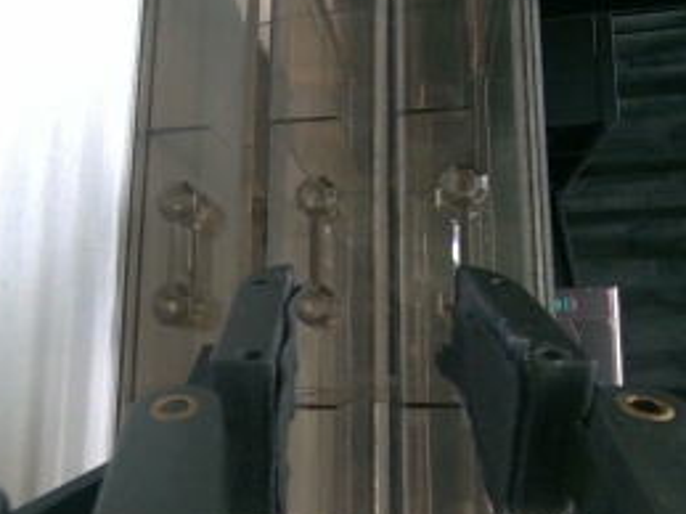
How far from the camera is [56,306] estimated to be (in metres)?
0.121

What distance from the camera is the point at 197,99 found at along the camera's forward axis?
153mm

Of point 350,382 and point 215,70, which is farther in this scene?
point 215,70

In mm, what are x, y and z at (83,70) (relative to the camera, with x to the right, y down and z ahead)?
(-61, -44, 134)

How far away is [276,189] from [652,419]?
0.333 feet

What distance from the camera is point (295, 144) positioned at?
14.6cm

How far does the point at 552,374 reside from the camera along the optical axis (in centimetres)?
6.7

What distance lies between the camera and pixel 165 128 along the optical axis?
152 mm

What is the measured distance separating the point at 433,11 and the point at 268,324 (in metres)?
0.102

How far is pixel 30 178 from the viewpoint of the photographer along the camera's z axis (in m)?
0.115

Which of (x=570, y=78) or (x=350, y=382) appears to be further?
(x=570, y=78)

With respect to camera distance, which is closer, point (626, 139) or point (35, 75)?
point (35, 75)

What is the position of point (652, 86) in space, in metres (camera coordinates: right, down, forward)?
(1.028, -0.567, 1.954)

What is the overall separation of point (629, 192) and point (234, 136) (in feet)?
6.622

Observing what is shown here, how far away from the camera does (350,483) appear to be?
113 millimetres

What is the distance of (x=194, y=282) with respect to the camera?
0.465 ft

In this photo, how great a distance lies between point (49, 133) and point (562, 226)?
187.3 centimetres

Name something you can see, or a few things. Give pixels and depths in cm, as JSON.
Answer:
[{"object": "drawer handles", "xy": [319, 258], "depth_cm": 13.6}]
